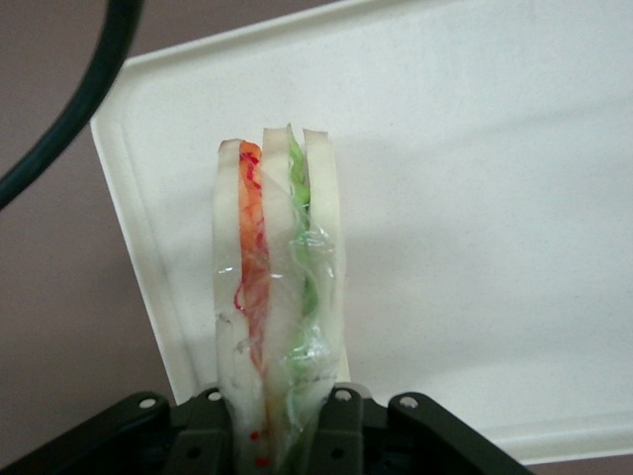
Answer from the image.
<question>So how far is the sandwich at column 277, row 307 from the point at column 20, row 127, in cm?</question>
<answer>21.1 cm</answer>
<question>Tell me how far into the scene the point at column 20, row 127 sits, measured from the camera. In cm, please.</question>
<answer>22.1 cm</answer>
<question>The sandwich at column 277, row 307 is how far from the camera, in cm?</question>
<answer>11.5 cm</answer>
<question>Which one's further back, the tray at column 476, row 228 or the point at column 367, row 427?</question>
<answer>the tray at column 476, row 228</answer>
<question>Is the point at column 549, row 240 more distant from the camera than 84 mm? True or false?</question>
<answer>true</answer>
